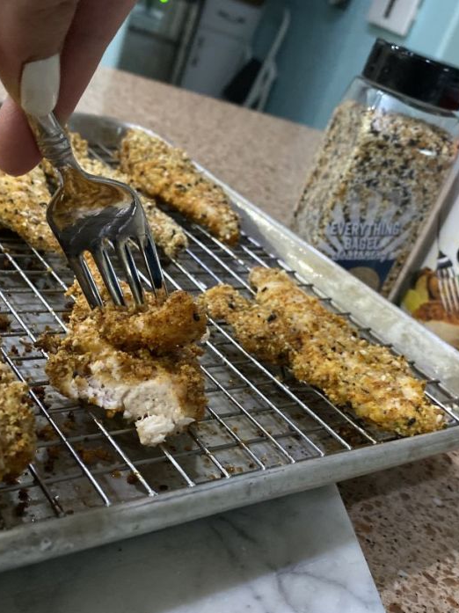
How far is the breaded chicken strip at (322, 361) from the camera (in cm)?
32.1
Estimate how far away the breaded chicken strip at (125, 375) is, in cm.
26.7
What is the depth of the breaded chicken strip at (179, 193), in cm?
46.1
